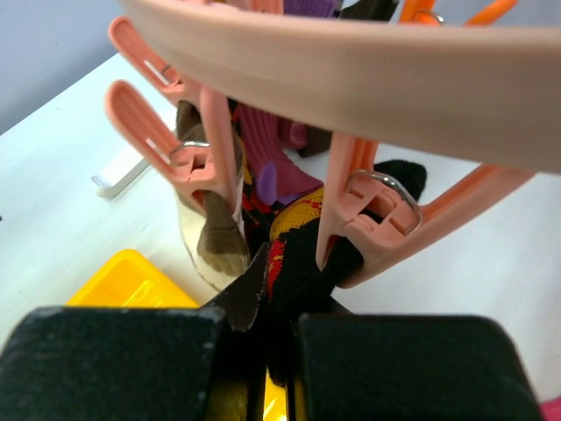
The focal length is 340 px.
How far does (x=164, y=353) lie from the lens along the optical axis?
3.1 centimetres

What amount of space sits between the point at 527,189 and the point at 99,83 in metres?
0.649

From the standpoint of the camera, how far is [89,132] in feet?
1.698

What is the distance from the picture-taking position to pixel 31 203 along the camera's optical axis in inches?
18.36

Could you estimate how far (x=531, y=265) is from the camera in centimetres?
37.3

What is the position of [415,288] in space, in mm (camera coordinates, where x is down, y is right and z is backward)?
(85, 145, -372)

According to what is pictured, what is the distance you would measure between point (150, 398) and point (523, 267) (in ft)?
1.456

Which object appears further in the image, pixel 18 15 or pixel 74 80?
pixel 74 80

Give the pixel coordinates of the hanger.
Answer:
[351,79]

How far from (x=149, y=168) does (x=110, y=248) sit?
12.1cm

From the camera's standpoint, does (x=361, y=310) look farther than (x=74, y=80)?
No

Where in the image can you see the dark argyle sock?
(298,254)

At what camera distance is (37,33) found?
524mm

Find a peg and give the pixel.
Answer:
(368, 220)

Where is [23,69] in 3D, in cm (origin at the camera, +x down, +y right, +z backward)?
(-22.1, -40.7, -53.5)

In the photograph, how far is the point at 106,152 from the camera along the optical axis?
0.496 meters

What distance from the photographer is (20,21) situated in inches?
19.72

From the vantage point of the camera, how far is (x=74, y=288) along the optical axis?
0.403m

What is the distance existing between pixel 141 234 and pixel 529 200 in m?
0.476

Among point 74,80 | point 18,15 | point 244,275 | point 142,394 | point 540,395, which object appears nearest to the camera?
point 142,394
